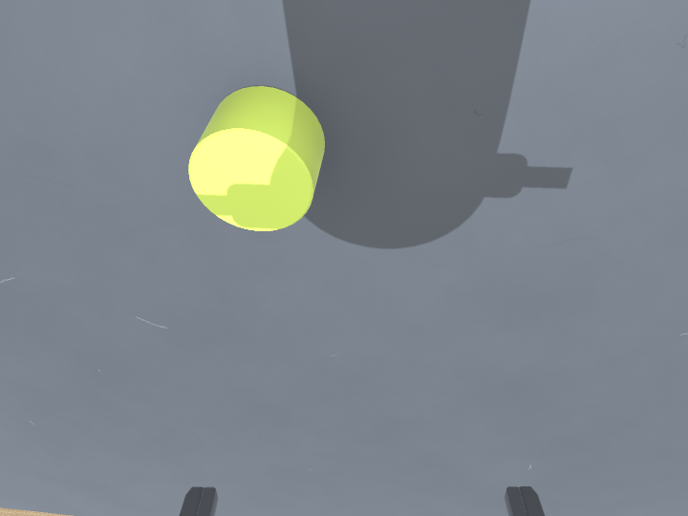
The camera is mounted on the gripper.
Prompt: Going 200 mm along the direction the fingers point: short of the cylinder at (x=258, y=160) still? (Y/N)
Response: N

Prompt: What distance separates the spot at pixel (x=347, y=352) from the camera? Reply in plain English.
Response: The depth is 308 mm.

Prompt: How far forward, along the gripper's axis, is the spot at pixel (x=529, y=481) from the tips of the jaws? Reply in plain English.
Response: It's 168 mm.

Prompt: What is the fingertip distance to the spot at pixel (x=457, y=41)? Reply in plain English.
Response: Close to 141 mm.

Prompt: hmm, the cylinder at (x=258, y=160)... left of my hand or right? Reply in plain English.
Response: Left, that's it.

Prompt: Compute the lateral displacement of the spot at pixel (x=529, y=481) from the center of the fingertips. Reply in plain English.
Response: 131 mm right.

